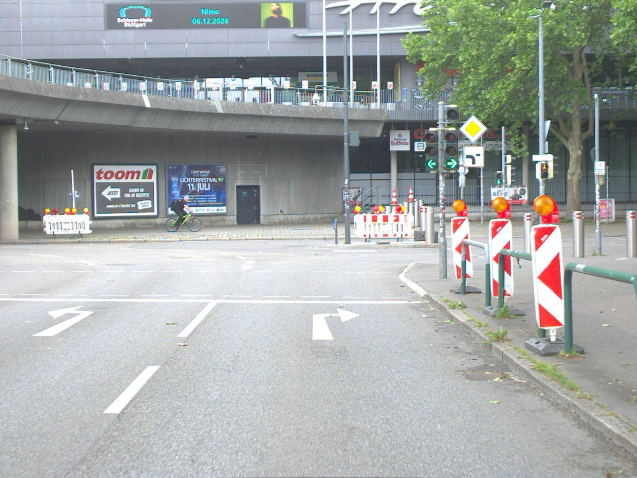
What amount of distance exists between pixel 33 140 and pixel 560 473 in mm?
62602

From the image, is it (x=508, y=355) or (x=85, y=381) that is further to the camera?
(x=508, y=355)

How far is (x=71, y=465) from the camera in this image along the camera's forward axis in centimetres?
804

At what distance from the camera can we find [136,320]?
60.2ft

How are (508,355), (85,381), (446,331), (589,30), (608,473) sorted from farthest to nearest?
(589,30) > (446,331) > (508,355) > (85,381) > (608,473)

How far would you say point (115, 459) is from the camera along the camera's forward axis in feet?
27.5

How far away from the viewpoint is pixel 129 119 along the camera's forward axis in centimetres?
6362

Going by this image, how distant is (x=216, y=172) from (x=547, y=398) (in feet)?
203

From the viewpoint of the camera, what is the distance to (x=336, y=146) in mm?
77291

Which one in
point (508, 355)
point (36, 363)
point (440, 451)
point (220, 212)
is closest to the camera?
point (440, 451)

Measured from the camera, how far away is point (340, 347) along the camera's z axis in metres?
15.1

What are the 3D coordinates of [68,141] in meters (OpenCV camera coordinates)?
(-12.50, -4.86, 68.30)

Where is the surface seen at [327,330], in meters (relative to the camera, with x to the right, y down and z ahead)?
(0.11, 1.15, 17.39)

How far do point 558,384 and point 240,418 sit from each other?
290 centimetres

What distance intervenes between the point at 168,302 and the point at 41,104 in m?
37.7

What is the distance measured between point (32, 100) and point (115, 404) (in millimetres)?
48042

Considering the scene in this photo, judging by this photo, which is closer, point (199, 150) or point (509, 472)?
point (509, 472)

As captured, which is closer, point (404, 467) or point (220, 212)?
point (404, 467)

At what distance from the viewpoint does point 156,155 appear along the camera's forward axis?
70.3m

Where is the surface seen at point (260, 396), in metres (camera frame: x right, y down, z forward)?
(-0.47, 1.27, 11.11)

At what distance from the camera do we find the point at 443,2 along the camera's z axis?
223 ft

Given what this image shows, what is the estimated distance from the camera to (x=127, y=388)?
11.6m

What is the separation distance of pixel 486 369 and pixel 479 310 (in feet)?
18.7
